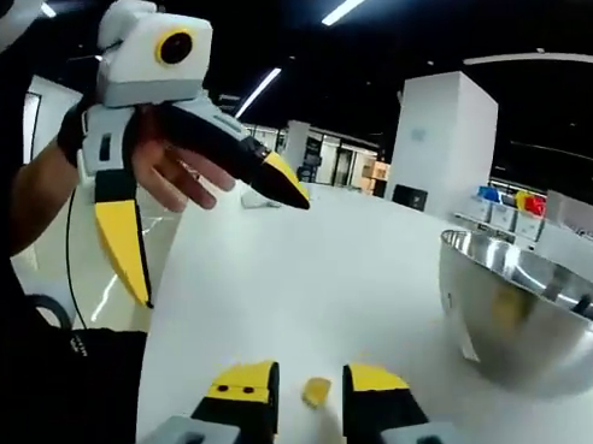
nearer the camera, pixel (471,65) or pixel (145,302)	pixel (145,302)
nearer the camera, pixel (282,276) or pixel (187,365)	pixel (187,365)
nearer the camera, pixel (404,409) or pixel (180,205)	pixel (404,409)
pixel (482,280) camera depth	9.7 centimeters
